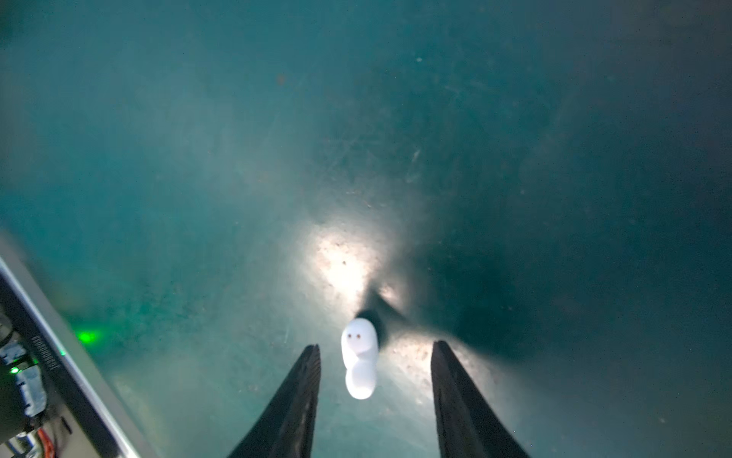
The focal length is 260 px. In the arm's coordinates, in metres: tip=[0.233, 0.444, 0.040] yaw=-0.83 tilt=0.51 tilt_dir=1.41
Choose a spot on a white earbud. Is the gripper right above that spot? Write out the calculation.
White earbud: pixel (358, 357)
Spot straight below the gripper: (382, 323)
Gap right in the image: about -0.006 m
Gap up in the image: about -0.008 m
Image right, in the arm's axes = (cos(yaw), sin(yaw)) = (cos(-0.83), sin(-0.83)) = (0.675, -0.738)
Image up, in the arm's axes = (-sin(yaw), cos(yaw)) = (0.738, 0.675)
Move = gap right * image right + gap up * image up = -0.006 * (0.675, -0.738) + (-0.008) * (0.738, 0.675) = (-0.010, -0.001) m
New position = tip + move = (0.233, 0.444) + (-0.010, -0.001) = (0.223, 0.443) m
Length of the move = sqrt((-0.010)^2 + (-0.001)^2) = 0.010 m
Lined up (within 0.02 m)? 0.010 < 0.02, so yes
